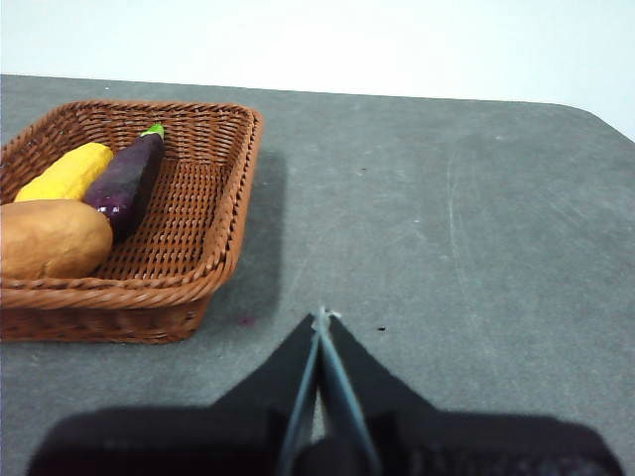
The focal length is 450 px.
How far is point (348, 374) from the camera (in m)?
0.09
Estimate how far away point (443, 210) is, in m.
0.42
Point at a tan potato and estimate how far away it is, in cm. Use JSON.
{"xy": [50, 239], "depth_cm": 25.2}
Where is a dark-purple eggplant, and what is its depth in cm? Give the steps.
Position in the image: (127, 179)
Opposite edges: (108, 166), (149, 199)
Apparent span = √((149 − 108)² + (199 − 166)²) = 53 px
Real span ≈ 4.1 cm
Distance from the camera = focal length × real span ÷ apparent span = 450 × 4.1 ÷ 53 = 34.8 cm
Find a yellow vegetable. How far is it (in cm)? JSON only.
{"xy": [67, 172], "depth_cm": 33.8}
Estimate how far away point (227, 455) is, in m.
0.05
